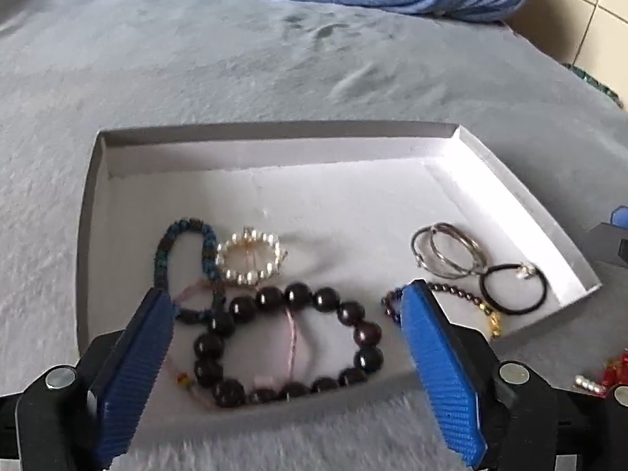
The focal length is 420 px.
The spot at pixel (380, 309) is 0 cm above the bed.
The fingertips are 7 cm off the bed.
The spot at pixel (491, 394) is 12 cm above the bed.
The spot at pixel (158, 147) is 2 cm above the bed.
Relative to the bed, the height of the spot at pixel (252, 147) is 2 cm.
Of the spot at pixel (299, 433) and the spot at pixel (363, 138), the spot at pixel (363, 138) is higher.
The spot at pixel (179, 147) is 2 cm above the bed.
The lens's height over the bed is 18 cm.
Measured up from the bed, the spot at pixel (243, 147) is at 2 cm.
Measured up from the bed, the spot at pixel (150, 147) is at 2 cm.
